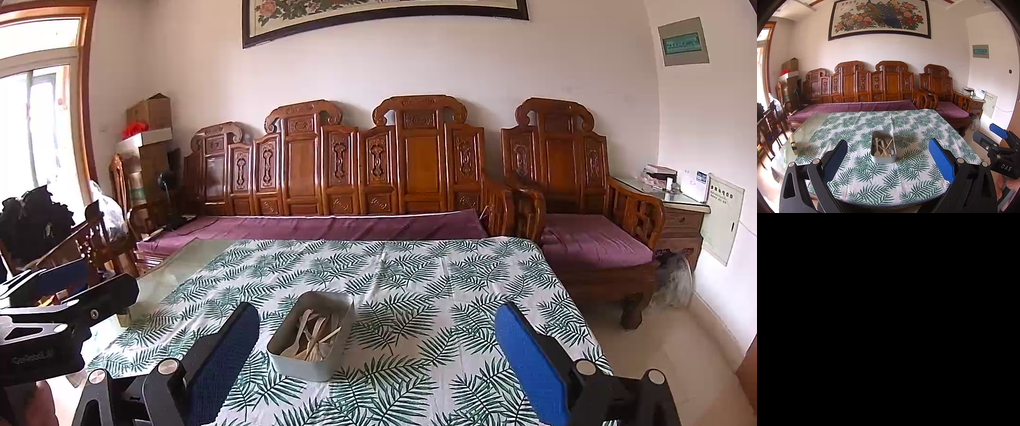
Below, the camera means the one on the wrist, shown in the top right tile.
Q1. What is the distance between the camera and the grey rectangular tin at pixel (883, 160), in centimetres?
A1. Close to 43.3 centimetres.

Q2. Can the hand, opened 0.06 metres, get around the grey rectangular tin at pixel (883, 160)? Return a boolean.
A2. False

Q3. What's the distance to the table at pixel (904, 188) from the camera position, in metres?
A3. It's roughly 0.320 metres from the lens.

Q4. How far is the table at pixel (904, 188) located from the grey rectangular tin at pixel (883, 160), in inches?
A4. 6.6 inches

